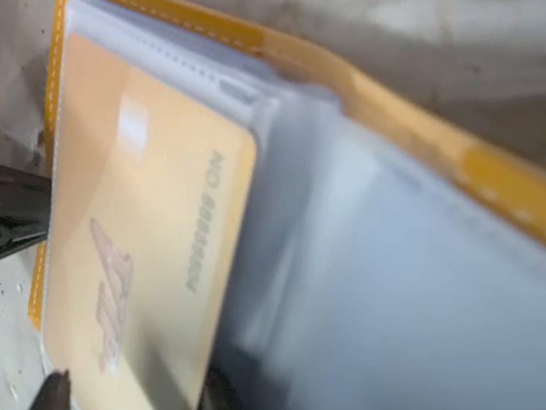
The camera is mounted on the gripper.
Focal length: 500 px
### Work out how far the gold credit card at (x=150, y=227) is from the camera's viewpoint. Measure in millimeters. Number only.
92

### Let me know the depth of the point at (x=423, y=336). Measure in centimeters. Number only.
7.5

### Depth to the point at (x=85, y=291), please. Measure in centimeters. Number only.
11.1

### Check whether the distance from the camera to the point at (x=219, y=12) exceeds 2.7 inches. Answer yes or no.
Yes

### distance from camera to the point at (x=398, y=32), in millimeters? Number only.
76

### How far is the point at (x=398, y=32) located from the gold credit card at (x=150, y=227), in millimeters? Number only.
51

